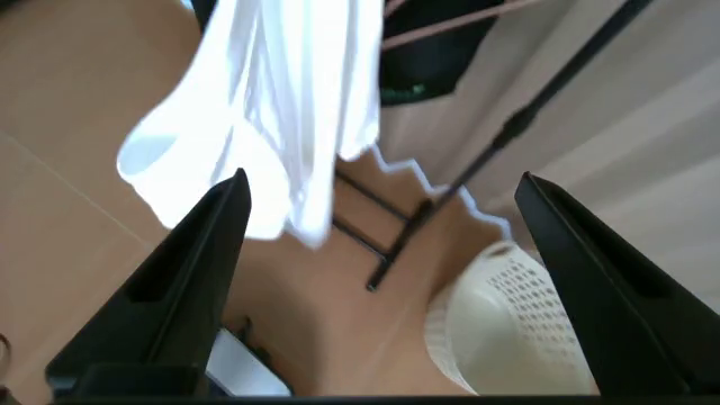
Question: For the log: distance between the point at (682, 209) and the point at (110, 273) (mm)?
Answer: 1569 mm.

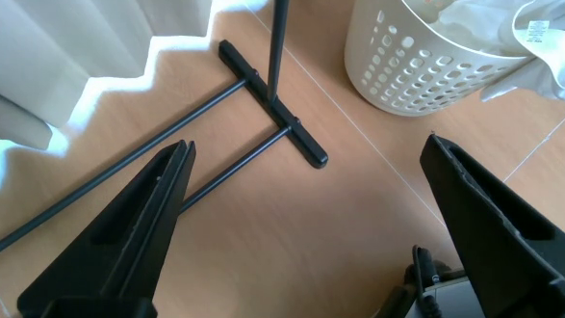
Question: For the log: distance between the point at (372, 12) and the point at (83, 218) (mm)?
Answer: 727 mm.

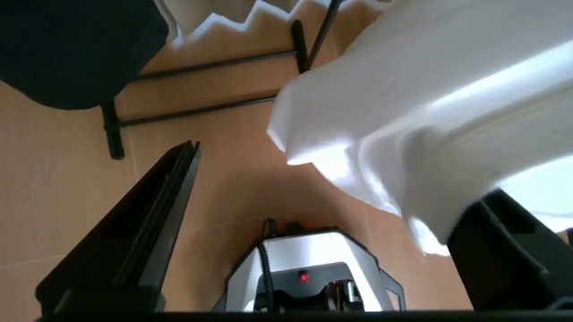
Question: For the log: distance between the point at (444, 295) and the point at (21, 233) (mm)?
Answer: 1584 mm.

